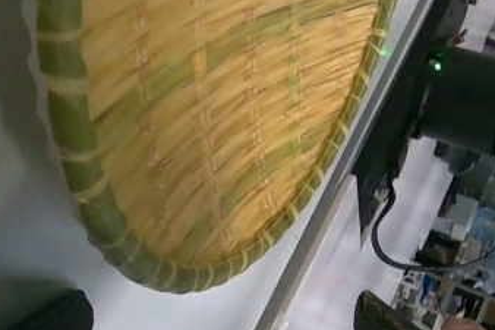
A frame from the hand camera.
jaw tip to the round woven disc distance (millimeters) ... 70
